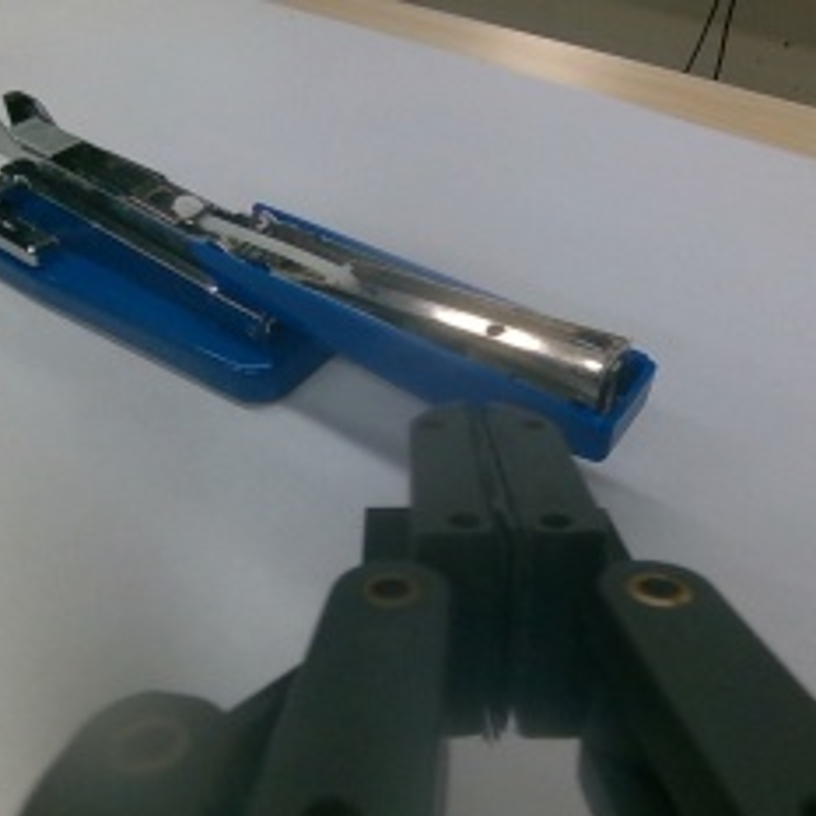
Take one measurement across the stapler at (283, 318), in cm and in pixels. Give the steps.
True size ≈ 4.8 cm
Edge pixels: (248, 406), (321, 227)
Size in the image = √((321 − 248)² + (406 − 227)²) = 193 px
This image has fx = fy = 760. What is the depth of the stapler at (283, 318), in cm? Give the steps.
Depth = focal length × true size / size in the image = 760 × 4.8 / 193 = 18.9 cm
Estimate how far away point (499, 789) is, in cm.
13.0
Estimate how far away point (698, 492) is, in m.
0.17
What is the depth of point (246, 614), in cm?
15.3
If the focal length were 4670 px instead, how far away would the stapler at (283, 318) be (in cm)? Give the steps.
Depth = focal length × true size / size in the image = 4670 × 4.8 / 193 = 116.1 cm
